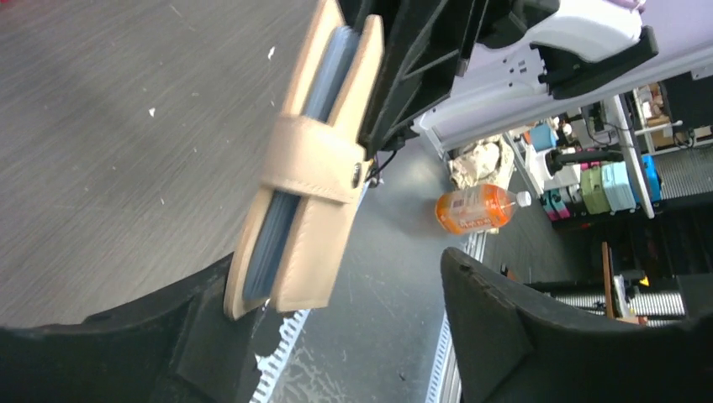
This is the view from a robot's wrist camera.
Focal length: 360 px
What depth does the camera see pixel [356, 118] at? Answer in a sentence.
Pixel [356, 118] sits about 12.6 cm away.

What depth does the camera see pixel [583, 201] at? Answer in a sentence.
Pixel [583, 201] sits about 443.3 cm away.

What depth does the camera see pixel [29, 267] at? Answer in a sentence.
Pixel [29, 267] sits about 31.4 cm away.

What depth does the camera see pixel [267, 234] at? Answer in a sentence.
Pixel [267, 234] sits about 11.0 cm away.

What depth does the camera see pixel [195, 374] at? Answer in a sentence.
Pixel [195, 374] sits about 8.5 cm away.

What depth does the camera see pixel [423, 336] at? Answer in a sentence.
Pixel [423, 336] sits about 73.4 cm away.

